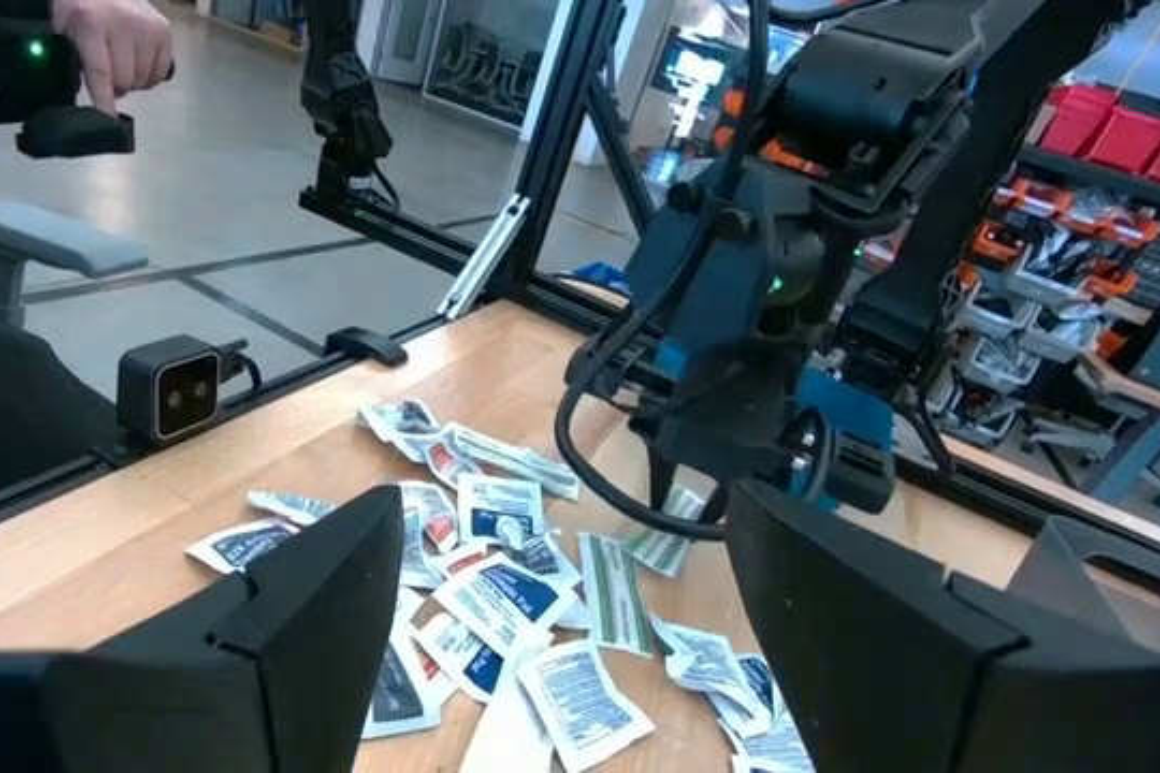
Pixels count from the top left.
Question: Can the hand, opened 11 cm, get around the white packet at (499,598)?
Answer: yes

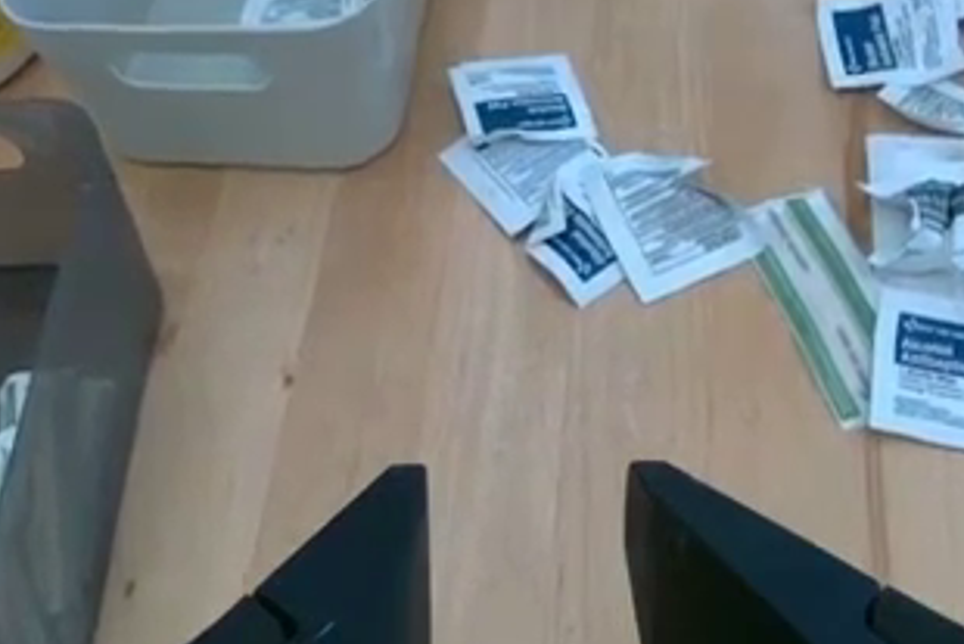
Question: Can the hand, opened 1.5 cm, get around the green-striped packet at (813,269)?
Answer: no

